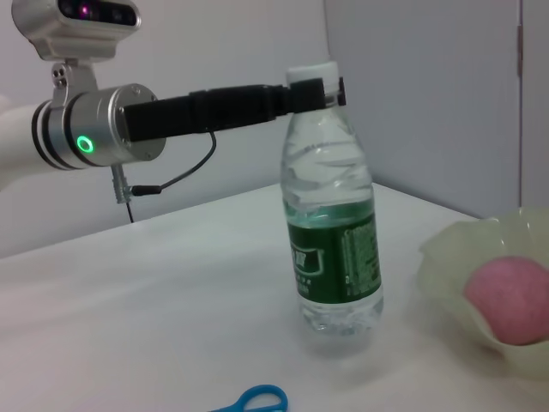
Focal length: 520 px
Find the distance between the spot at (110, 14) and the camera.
The depth is 353 millimeters.
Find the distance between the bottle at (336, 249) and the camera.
The depth is 335 millimeters.
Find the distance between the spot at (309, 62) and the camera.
The depth is 841 millimeters.
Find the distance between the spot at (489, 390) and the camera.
The depth is 340 millimeters.
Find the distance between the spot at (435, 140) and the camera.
The depth is 649 millimeters.
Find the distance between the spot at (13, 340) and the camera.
The depth is 491 millimeters.
